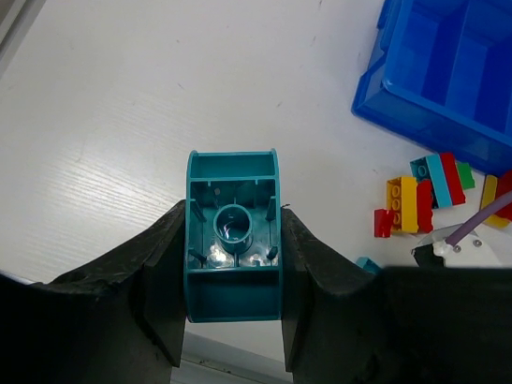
[request] Which half of the photo should I crop off to keep the part of the blue tray at (485, 33), right or left?
[reply] left
[request] Is it wrong to say that the yellow brick at (402, 188) sits right of the curved teal block at (233, 256) from the camera's point of view?
[reply] no
[request] In a horizontally flipped print of this photo, which half, left or right, should you tell a friend to check for the yellow brick at (402, 188)?
[reply] left
[request] Would rotating the camera to the right push the blue tray at (485, 33) further from the centre of view?
[reply] no
[request] With one ping from a sonar on the camera, would it pick up the echo off the curved teal block at (233, 256) after the one off the yellow brick at (402, 188)?
[reply] no
